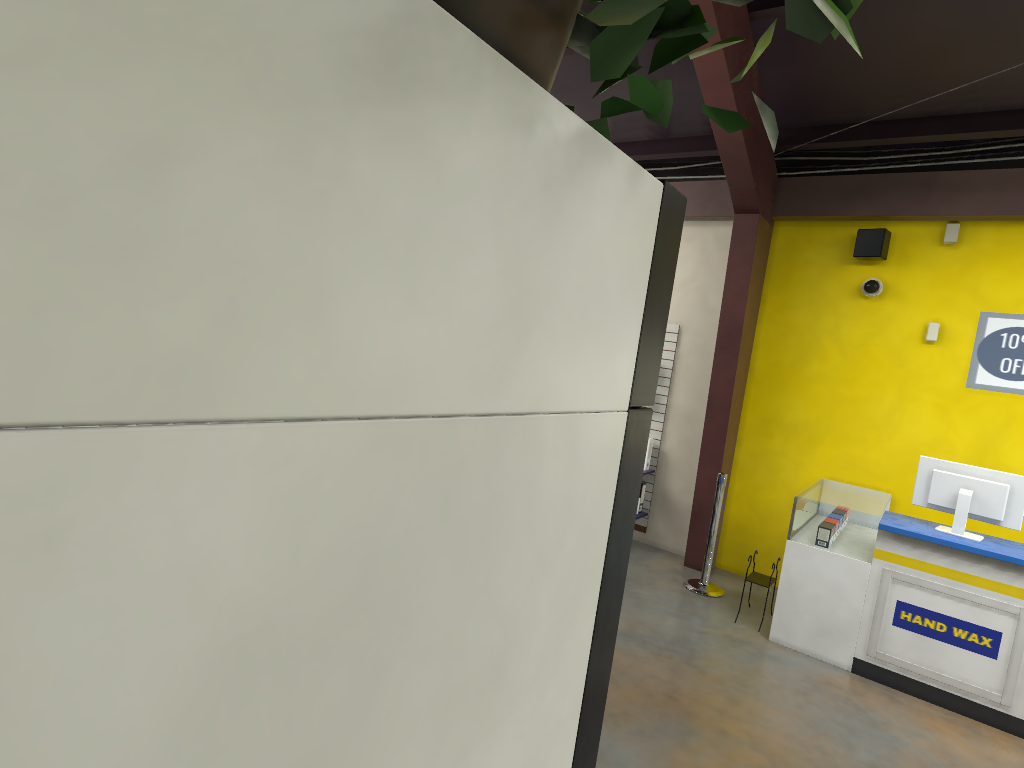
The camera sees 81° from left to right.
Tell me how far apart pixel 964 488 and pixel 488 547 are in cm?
420.9

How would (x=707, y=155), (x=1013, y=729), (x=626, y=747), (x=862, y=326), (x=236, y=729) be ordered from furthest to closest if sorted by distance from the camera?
(x=707, y=155), (x=862, y=326), (x=1013, y=729), (x=626, y=747), (x=236, y=729)

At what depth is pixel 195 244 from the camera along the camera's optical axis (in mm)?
253

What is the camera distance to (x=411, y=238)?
350 mm

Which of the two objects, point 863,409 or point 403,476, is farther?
point 863,409

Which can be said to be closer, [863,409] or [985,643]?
[985,643]

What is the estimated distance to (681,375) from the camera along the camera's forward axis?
558.2cm

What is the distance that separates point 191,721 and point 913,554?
13.886 feet

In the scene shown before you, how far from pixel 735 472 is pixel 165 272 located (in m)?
5.520

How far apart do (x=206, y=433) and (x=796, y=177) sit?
18.120ft

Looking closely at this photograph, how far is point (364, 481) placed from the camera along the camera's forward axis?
35.1cm

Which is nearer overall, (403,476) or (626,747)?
(403,476)

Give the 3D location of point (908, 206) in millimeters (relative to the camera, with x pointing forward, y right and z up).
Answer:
(4450, 2950, 1321)

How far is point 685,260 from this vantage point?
5588mm

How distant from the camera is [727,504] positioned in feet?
17.421

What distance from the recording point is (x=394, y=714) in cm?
40.5

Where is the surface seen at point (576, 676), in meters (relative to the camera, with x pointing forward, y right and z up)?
(0.635, 0.069, -0.311)

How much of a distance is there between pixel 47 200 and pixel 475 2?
28.7 cm

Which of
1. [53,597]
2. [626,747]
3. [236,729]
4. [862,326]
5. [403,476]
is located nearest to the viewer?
[53,597]

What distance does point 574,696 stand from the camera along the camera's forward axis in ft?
2.098

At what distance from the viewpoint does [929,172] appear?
438.0 centimetres

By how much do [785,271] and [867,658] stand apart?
9.831ft

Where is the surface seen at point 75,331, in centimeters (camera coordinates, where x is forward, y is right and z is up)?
(22.3, -16.3, 2.0)
